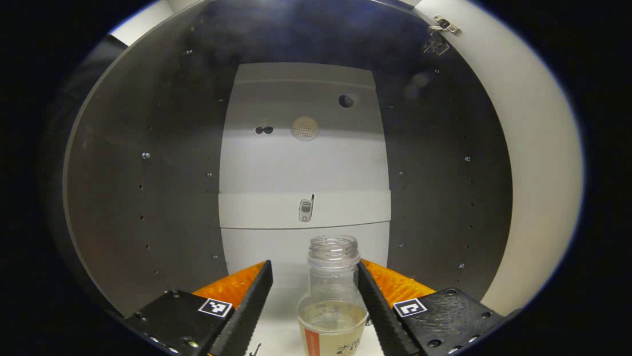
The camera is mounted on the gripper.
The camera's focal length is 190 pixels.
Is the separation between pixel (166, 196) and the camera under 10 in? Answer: yep
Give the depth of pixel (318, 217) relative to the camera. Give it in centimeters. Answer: Estimated at 35.4 cm.
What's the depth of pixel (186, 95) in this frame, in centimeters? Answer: Somewhere near 17.7 cm.
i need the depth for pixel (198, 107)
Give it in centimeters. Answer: About 22.0 cm.
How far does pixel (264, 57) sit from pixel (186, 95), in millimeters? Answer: 278 mm or so.
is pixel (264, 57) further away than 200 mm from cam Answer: yep
